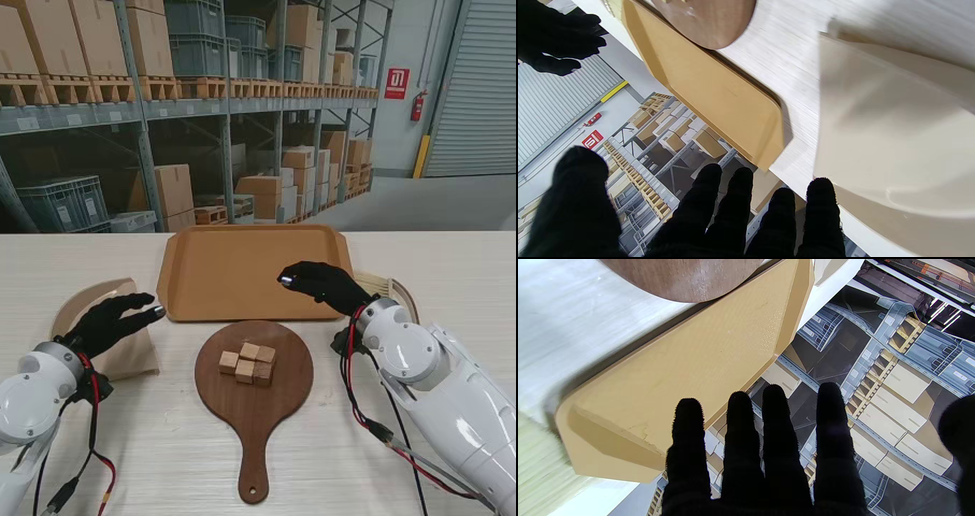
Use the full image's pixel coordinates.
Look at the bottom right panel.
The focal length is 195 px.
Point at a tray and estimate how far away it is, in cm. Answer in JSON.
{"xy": [678, 376], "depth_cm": 23.9}
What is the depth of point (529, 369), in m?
0.116
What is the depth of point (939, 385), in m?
0.688
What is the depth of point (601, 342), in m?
0.141
